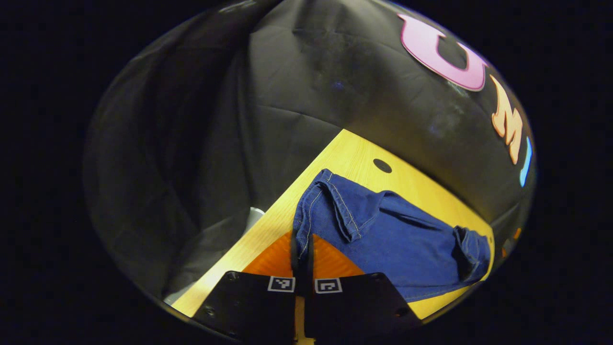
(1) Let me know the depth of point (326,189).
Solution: 203 millimeters
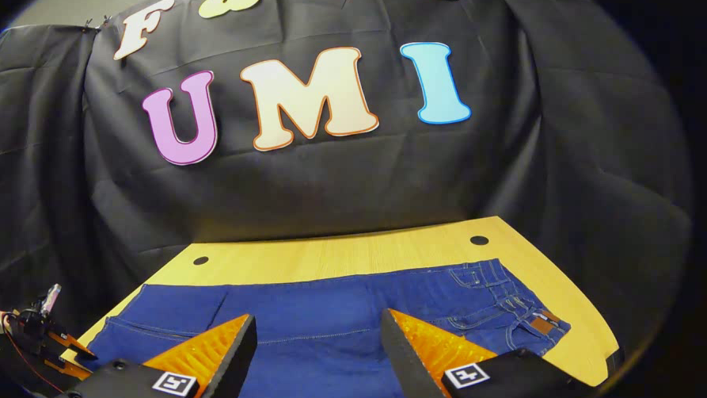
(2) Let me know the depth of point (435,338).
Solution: 109 millimeters
